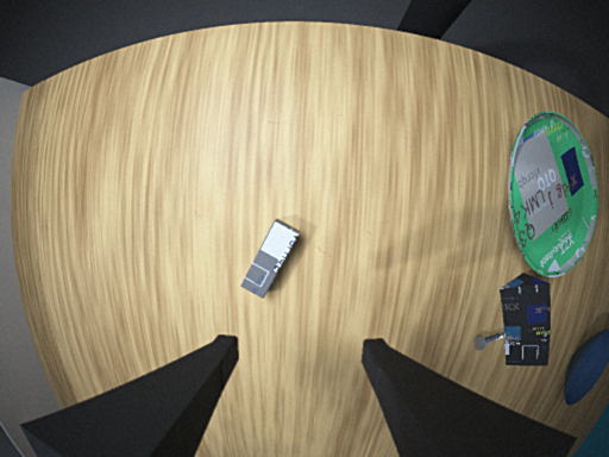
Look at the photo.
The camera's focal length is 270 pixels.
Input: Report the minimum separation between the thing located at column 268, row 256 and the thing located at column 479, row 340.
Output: 19.1cm
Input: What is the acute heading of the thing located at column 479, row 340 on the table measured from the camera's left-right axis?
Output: 8°
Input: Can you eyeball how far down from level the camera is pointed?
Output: 83°
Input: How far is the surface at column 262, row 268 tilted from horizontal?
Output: 0°
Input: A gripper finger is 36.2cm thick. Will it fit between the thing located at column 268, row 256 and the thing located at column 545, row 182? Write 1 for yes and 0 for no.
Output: 0
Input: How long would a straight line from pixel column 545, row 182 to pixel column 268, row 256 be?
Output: 26.4cm
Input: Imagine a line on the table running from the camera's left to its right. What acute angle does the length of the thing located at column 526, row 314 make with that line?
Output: 67°
